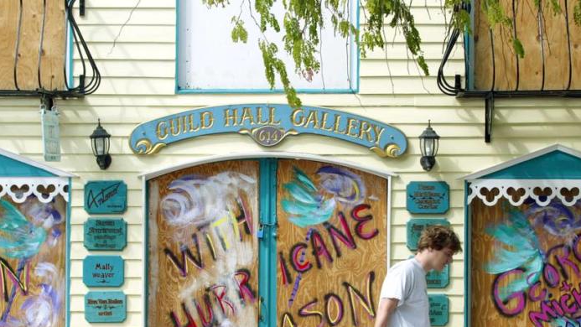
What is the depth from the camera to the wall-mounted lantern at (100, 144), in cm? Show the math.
Opposite edges: (99, 119), (101, 169)
Physical span across the line of sight ~ 39.5 cm
Apparent span = sqrt((101 - 99)**2 + (169 - 119)**2) = 50 px
Focal length ~ 1110 px
Distance = focal length * physical span / apparent span = 1110 * 39.5 / 50 = 876.9 cm
